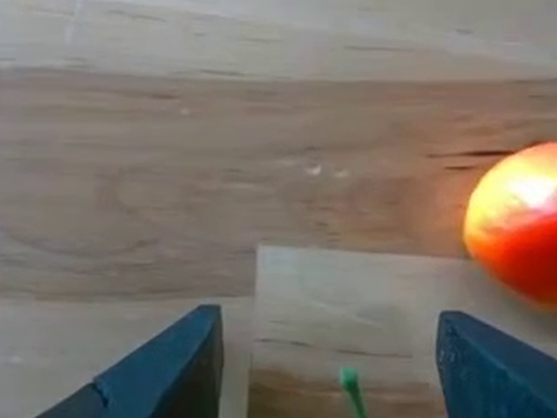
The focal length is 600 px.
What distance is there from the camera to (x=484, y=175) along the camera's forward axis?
0.405 ft

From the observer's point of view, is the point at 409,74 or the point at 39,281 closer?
the point at 39,281

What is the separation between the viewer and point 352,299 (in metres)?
0.114

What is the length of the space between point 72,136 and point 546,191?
0.269 feet

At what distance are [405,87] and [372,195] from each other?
2.4 centimetres

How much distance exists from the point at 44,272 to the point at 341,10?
0.249ft

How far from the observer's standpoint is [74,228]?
10.4cm

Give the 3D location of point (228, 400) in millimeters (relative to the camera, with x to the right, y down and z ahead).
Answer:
(-9, 35, 107)

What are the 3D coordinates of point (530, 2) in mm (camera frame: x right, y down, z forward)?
(55, -45, 131)

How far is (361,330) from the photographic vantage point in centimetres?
11.4

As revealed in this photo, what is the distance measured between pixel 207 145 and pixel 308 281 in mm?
32

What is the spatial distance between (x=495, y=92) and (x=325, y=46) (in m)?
0.038

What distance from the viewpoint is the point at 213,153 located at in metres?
0.111

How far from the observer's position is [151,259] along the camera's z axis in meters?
0.107

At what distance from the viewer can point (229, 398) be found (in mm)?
107

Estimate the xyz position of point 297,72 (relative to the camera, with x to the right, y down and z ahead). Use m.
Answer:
(0.004, -0.026, 0.117)

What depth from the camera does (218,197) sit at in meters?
0.111

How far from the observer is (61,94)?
0.107 metres

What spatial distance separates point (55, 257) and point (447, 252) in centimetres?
7.5
